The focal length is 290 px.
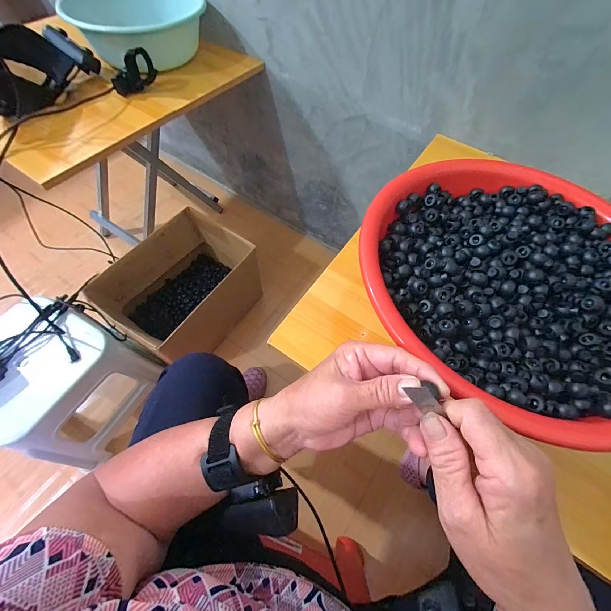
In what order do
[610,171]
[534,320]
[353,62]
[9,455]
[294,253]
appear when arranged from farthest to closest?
1. [294,253]
2. [9,455]
3. [353,62]
4. [610,171]
5. [534,320]

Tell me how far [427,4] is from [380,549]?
110.9 centimetres

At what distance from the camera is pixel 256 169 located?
107.7 cm

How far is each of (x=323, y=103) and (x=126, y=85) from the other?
455 millimetres

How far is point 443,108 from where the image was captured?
58.9 centimetres

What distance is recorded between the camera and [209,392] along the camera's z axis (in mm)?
409

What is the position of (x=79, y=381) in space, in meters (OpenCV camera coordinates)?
(-0.443, 0.149, 0.565)

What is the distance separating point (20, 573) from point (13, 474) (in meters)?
0.84

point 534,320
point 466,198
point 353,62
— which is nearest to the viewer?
point 534,320

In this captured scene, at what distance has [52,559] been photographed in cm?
16.7

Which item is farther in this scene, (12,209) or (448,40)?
(12,209)

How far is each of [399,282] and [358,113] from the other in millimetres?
567

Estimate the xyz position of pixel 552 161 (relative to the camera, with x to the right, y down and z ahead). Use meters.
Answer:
(0.450, -0.263, 0.525)

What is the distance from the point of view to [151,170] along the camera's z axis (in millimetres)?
879

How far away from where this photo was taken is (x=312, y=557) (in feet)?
1.53

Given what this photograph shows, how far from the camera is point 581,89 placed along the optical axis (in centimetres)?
44.7

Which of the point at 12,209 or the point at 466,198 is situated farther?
the point at 12,209

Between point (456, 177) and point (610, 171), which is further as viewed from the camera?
point (610, 171)

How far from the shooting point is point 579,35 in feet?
1.37

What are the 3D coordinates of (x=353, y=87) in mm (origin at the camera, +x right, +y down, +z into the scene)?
(109, -493, 652)

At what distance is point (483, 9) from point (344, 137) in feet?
1.15

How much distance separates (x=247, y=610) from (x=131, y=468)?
0.449 feet

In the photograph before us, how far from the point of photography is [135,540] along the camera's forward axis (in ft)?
0.72
